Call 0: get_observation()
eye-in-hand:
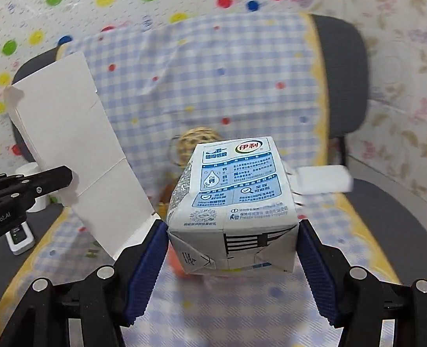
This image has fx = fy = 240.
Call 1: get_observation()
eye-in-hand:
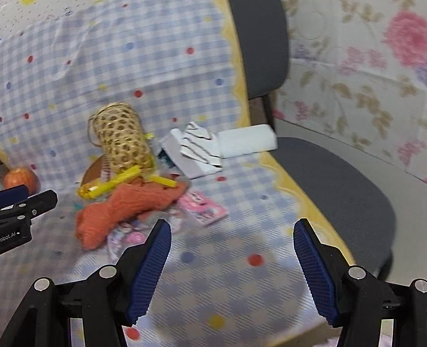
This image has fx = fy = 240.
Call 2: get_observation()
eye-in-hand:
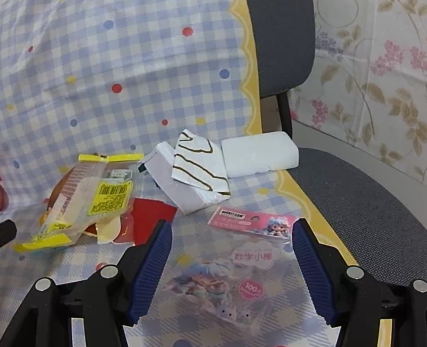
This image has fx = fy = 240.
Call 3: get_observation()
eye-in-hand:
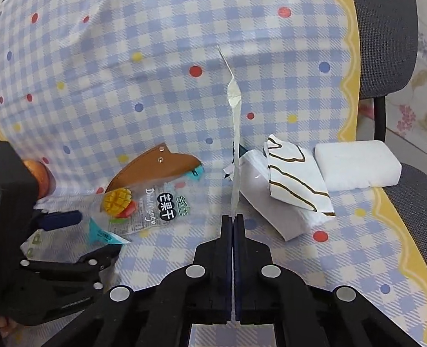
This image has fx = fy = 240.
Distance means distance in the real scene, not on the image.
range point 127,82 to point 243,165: 17.6 cm
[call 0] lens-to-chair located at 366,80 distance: 41.2 cm
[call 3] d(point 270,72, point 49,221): 30.2 cm
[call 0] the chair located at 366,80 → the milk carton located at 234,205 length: 47.4 cm
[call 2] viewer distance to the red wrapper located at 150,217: 26.5 cm
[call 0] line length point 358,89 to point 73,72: 50.2 cm
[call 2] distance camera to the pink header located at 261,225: 24.7 cm
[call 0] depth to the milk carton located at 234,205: 12.7 cm
